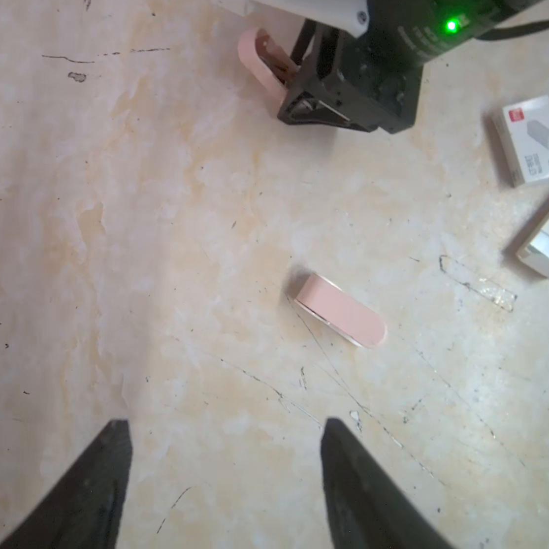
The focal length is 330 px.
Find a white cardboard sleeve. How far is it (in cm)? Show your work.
Location: (527, 123)
Opposite edges: (520, 102), (544, 179)
Apparent span = sqrt((544 - 520)**2 + (179 - 102)**2) = 81 px
Real span ~ 5.4 cm
Depth = focal length * real span / apparent span = 330 * 5.4 / 81 = 22.0 cm
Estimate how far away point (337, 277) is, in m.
0.269
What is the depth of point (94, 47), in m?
0.343
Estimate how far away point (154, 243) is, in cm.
30.7
